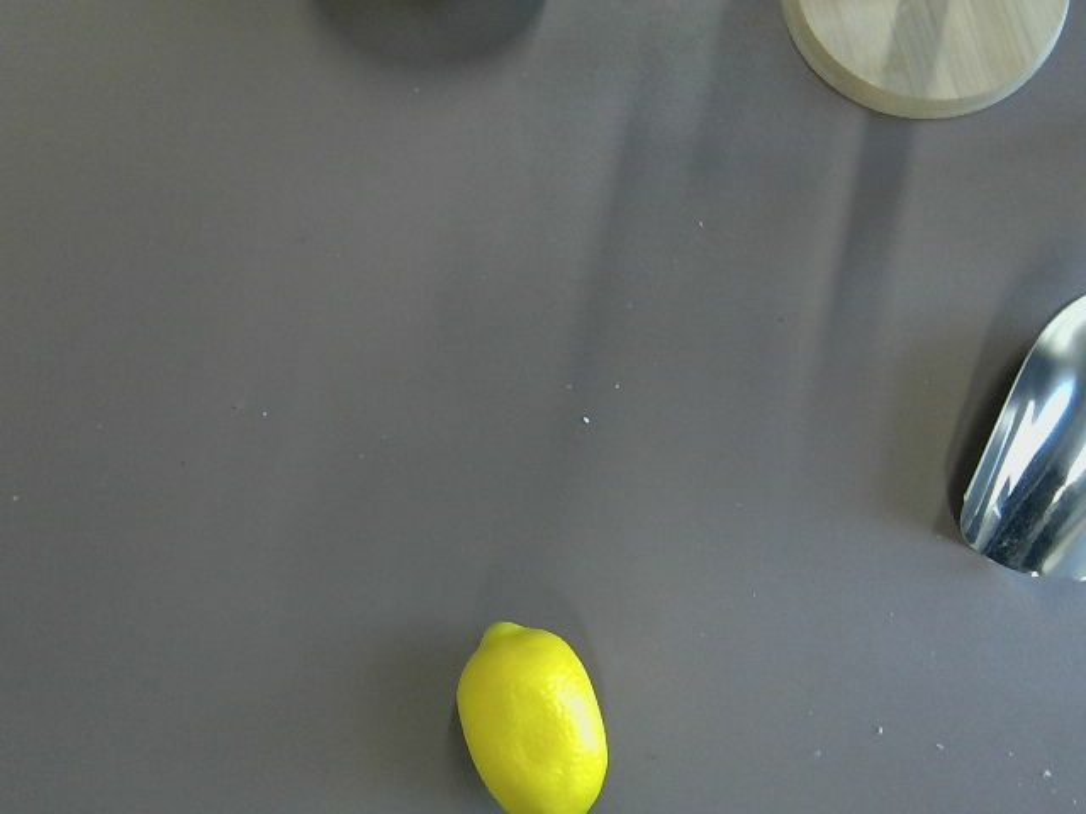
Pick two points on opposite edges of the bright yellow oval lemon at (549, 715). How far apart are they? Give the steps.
Real size ≈ 5.8 cm
Edges: (467, 739), (596, 702)
Size in the image = sqrt((596 - 467)^2 + (739 - 702)^2) = 134 px
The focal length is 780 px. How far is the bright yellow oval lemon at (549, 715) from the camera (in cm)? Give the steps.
Depth = focal length * real size / size in the image = 780 * 5.8 / 134 = 33.8 cm
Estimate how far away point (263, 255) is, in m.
0.421
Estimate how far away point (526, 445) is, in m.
0.405
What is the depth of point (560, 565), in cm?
39.9
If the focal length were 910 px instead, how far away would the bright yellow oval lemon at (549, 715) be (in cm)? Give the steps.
Depth = focal length * real size / size in the image = 910 * 5.8 / 134 = 39.4 cm
